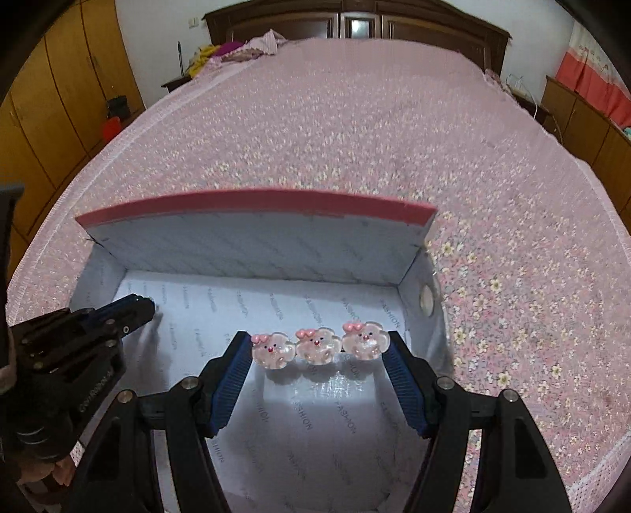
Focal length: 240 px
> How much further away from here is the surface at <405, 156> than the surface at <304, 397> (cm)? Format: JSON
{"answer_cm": 11.4}
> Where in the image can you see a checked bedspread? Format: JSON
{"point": null}
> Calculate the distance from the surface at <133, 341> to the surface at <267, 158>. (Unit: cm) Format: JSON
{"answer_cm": 24.6}
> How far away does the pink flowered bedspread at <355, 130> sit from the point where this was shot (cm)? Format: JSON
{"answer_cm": 29.2}
